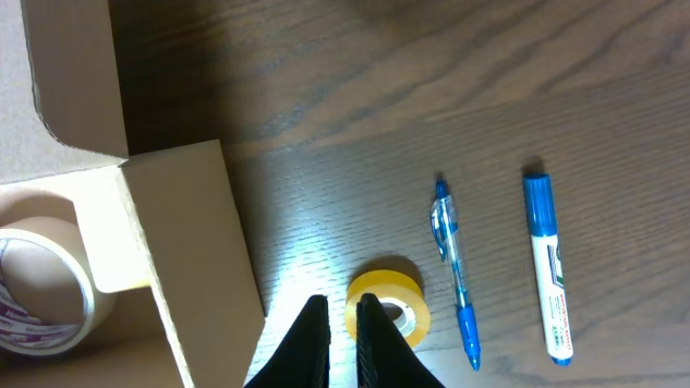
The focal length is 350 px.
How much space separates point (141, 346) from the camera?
0.810 feet

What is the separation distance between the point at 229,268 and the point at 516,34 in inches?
8.43

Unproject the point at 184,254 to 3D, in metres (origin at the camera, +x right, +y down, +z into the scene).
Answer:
(-0.072, 0.027, 0.158)

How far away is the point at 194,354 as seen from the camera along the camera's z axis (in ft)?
0.51

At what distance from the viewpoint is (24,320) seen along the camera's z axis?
251 millimetres

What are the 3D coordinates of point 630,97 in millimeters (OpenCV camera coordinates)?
(172, -58, 212)

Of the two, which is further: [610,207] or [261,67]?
[610,207]

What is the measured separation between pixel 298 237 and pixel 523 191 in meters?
0.15

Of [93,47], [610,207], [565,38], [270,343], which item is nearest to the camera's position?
[93,47]

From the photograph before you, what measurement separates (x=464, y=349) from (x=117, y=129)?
249 mm

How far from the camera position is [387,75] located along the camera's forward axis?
0.21 metres

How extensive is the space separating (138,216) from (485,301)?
222 mm

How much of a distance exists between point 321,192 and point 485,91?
0.388ft

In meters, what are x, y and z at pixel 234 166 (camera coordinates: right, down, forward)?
(-0.070, -0.018, 0.225)

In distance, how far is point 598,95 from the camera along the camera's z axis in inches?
8.33

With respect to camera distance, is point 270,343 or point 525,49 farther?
point 270,343

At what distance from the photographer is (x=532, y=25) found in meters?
0.20

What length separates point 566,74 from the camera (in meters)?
0.21

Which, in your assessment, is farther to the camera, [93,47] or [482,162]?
[482,162]

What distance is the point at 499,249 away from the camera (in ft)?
0.78

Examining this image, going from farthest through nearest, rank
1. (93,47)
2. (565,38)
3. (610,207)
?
(610,207) > (565,38) > (93,47)

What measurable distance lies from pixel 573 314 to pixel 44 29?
317mm

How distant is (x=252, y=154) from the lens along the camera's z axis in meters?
0.22
